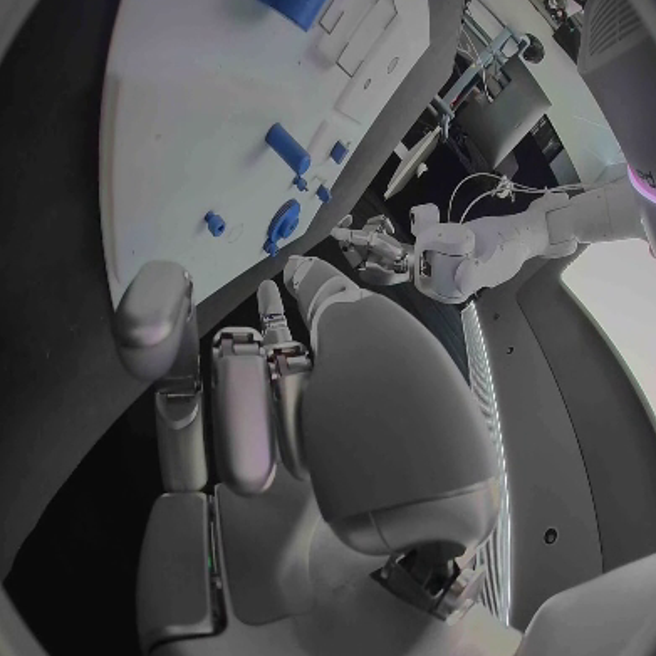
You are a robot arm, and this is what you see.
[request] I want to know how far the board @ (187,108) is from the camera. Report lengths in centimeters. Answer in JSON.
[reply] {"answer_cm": 8.2}
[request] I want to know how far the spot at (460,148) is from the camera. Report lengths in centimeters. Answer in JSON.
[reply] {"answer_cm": 182.4}
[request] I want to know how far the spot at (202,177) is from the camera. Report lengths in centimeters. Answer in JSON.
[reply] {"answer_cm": 12.4}
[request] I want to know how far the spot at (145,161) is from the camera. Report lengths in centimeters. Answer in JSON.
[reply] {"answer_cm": 7.9}
